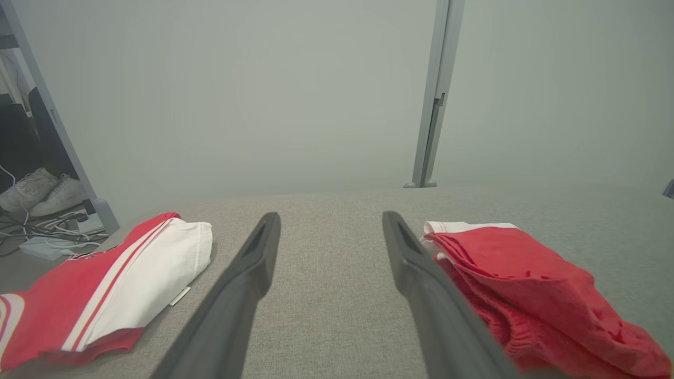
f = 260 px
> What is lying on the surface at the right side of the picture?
It is a crumpled piece of red fabric with a white edge.
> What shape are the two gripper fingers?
Long and narrow
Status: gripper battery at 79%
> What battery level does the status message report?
79%
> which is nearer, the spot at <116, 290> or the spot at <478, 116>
spot at <116, 290>
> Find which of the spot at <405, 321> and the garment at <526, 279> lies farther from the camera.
spot at <405, 321>
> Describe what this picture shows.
Two gripper fingers reach over a grey surface with red and white cloth items on either side, in front of pale panels with a tangle of cables off to the left.
